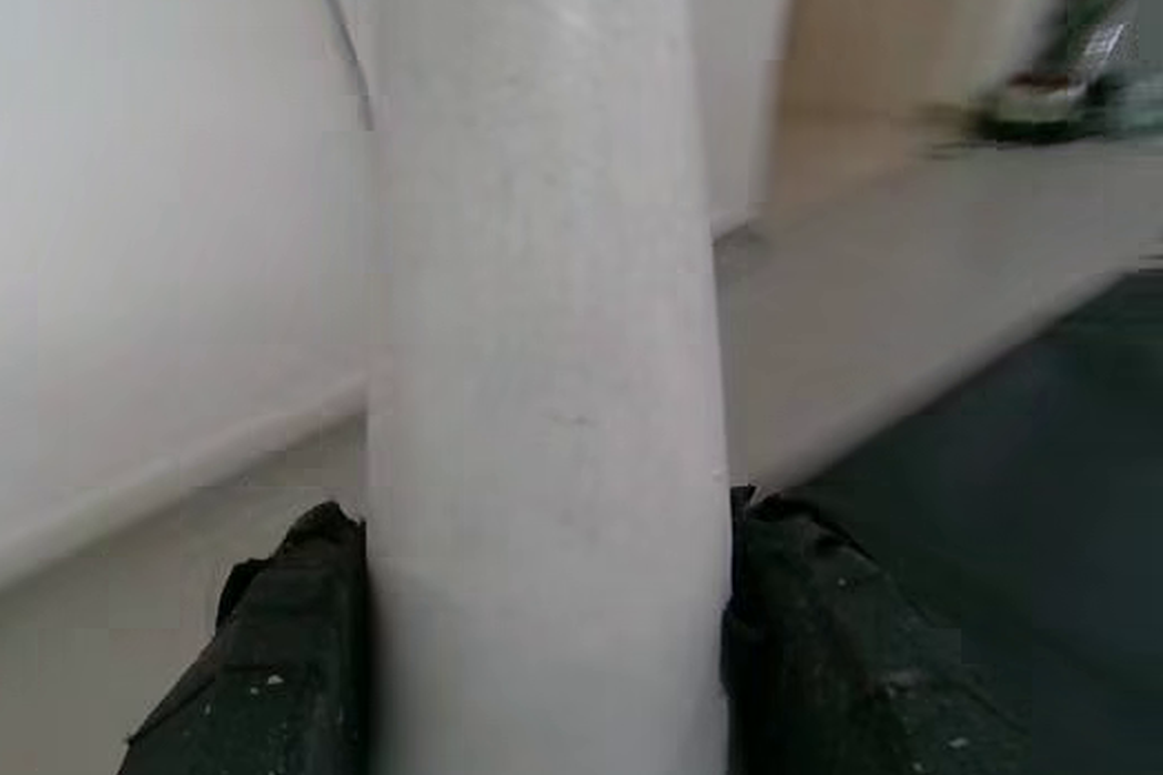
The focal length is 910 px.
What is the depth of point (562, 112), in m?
0.075
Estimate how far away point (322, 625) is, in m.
0.074
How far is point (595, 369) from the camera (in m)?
0.076
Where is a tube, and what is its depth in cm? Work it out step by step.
Location: (540, 474)
Opposite edges: (369, 450), (724, 450)
Apparent size = 724 - 369 = 355 px
Physical size ≈ 3.2 cm
Depth = focal length × physical size / apparent size = 910 × 3.2 / 355 = 8.2 cm
